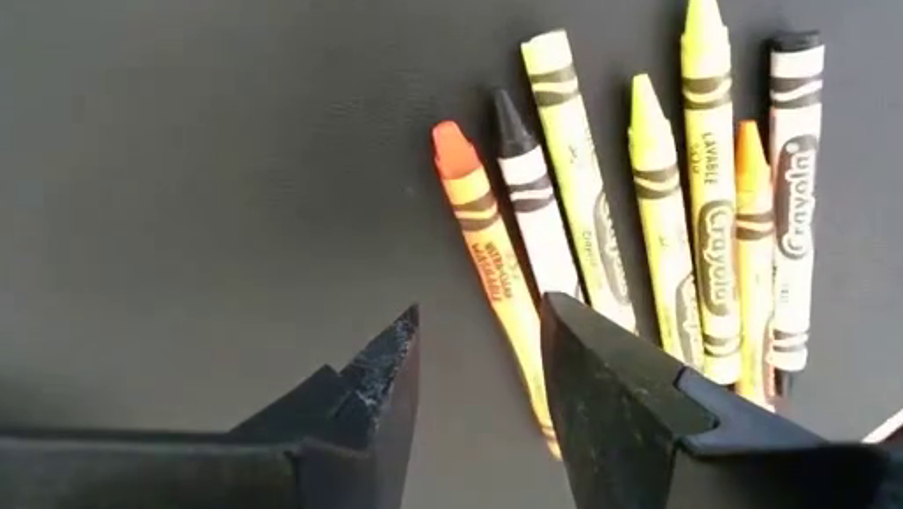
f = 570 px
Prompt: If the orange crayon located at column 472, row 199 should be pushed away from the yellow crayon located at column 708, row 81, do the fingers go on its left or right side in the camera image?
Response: Right.

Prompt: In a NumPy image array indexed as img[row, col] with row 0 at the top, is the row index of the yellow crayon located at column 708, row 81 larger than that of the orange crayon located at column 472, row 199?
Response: No.

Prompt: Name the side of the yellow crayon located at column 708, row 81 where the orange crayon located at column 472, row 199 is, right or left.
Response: Left.

